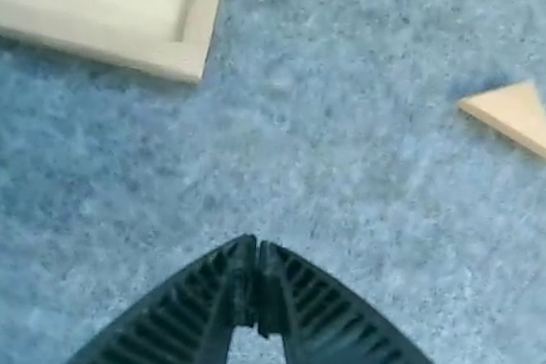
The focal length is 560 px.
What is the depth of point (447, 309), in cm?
21.2
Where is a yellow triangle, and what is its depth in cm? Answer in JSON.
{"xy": [512, 109], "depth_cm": 22.5}
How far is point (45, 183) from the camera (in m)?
0.183
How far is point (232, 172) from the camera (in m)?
0.199
